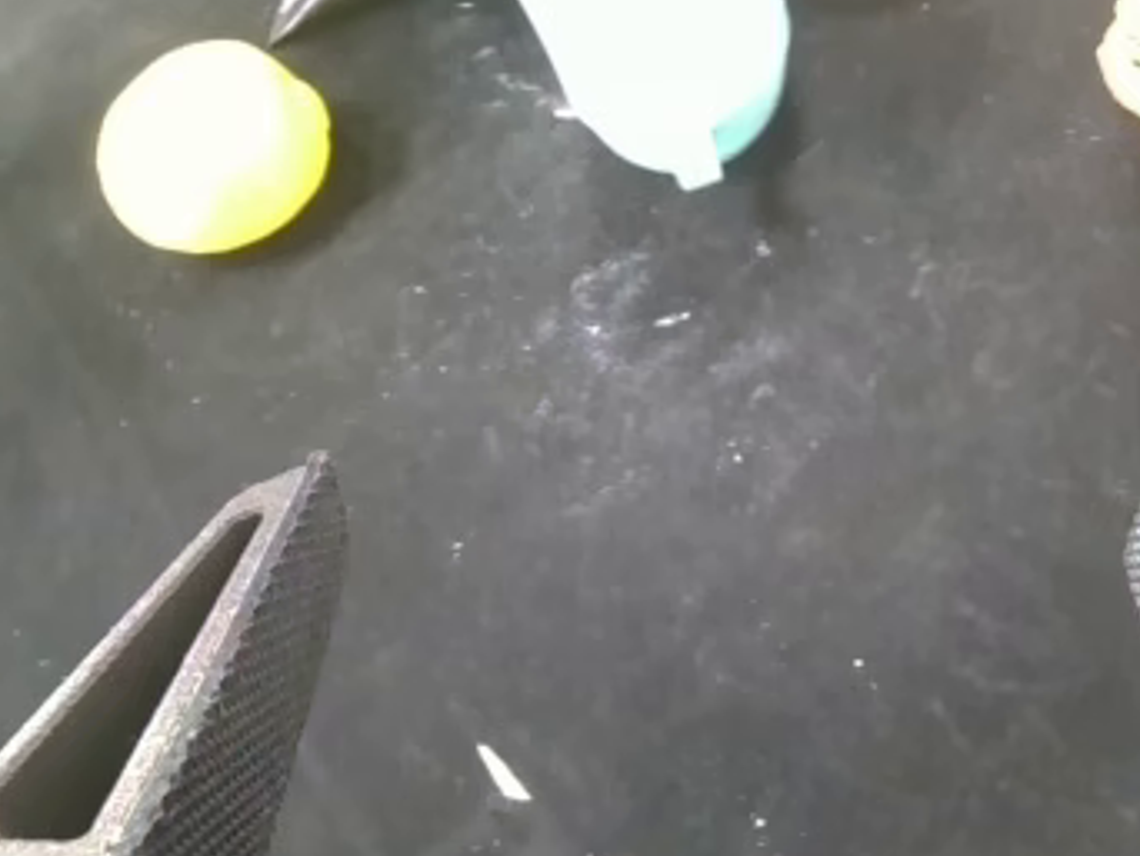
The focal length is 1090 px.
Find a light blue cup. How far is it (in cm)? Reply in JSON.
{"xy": [658, 18], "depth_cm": 30.3}
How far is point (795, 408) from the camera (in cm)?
32.2
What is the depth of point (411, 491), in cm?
35.0
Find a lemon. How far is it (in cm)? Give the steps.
Position in the image: (215, 128)
Endpoints: (130, 230), (288, 72)
Span in pixels = sqrt((288 - 130)^2 + (230 - 72)^2) = 223 px
True span: about 7.9 cm
Depth = focal length * true span / span in pixels = 1090 * 7.9 / 223 = 38.6 cm
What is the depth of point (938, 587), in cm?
29.2
